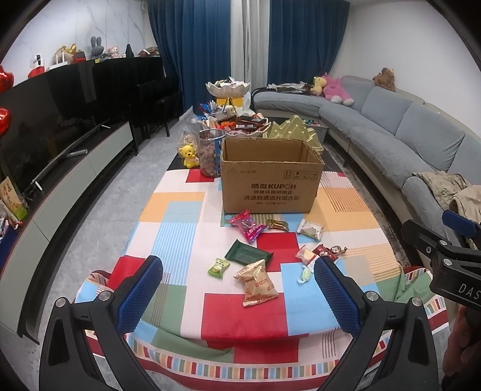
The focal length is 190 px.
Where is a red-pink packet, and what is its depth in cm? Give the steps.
Location: (249, 228)
Edge pixels: (238, 214), (258, 235)
Apparent size = sqrt((258 - 238)^2 + (235 - 214)^2) = 29 px
True size: about 6.8 cm
Distance from the camera = focal length * true size / apparent size = 190 * 6.8 / 29 = 44.6 cm
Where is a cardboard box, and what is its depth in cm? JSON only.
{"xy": [268, 175], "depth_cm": 39.4}
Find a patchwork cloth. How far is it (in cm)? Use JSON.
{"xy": [196, 334], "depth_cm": 26.1}
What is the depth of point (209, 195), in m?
0.543
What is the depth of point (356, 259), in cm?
36.2
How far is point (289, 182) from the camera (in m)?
0.406
